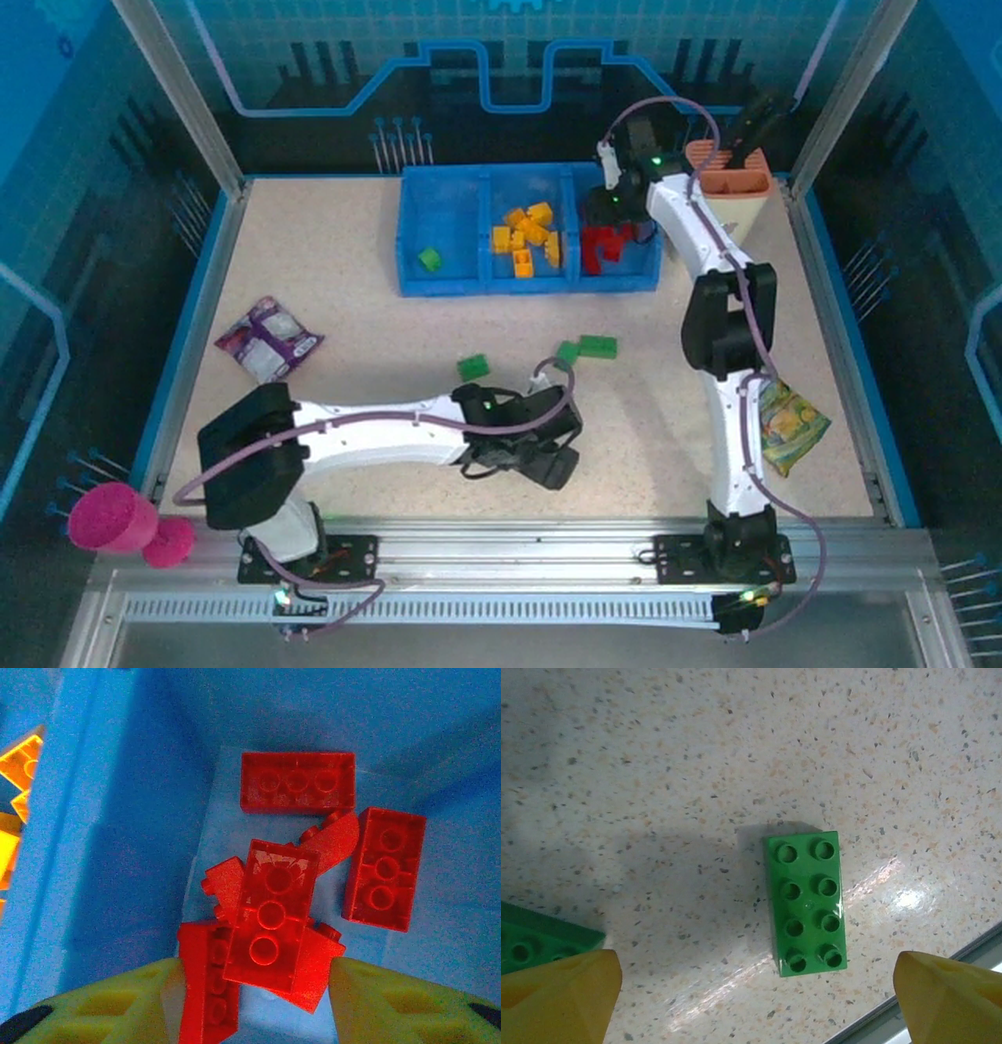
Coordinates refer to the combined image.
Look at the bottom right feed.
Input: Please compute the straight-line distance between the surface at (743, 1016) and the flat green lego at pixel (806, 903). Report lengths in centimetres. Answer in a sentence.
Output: The 3D distance between the surface at (743, 1016) and the flat green lego at pixel (806, 903) comes to 7.2 centimetres.
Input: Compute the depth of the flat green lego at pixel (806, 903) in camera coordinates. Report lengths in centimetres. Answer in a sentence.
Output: The camera is separated from the flat green lego at pixel (806, 903) by 13.3 centimetres.
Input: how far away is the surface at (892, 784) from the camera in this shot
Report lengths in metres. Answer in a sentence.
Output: From the viewpoint of this photo, the surface at (892, 784) is 0.152 metres away.
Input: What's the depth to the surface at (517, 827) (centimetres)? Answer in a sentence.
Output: Looking through the camera, the surface at (517, 827) is about 14.0 centimetres away.
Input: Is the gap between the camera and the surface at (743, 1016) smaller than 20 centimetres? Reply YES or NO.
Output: YES
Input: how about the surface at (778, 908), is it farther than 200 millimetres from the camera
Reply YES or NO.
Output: NO
